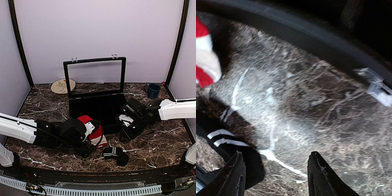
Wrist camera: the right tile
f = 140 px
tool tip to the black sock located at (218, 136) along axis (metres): 0.037
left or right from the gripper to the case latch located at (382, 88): right
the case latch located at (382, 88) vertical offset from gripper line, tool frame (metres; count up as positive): 0.069
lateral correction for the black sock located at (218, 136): left
